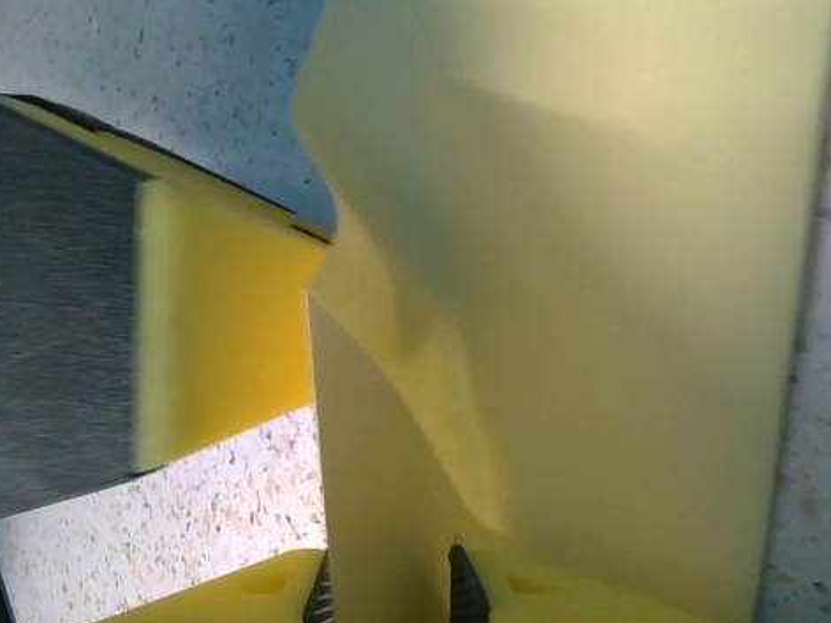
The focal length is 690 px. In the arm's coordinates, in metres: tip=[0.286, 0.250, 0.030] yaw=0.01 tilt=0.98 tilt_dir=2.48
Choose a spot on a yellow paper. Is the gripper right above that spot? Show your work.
Yellow paper: at (560, 127)
Spot straight below the gripper: (394, 584)
Offset right in the picture: about 0.012 m
Offset up in the picture: about 0.066 m
Picture right, in the arm's axes = (cos(yaw), sin(yaw)) = (cos(0.01), sin(0.01)) = (1.000, 0.010)
Picture up, in the arm's axes = (-sin(yaw), cos(yaw)) = (-0.010, 1.000)
Move = offset right * picture right + offset up * picture up = 0.012 * (1.000, 0.010) + 0.066 * (-0.010, 1.000) = (0.011, 0.066) m
New position = tip + move = (0.286, 0.250) + (0.011, 0.066) = (0.297, 0.316) m
Distance to move = sqrt(0.011^2 + 0.066^2) = 0.067 m
Lined up (within 0.02 m)? 0.067 >= 0.02, so no
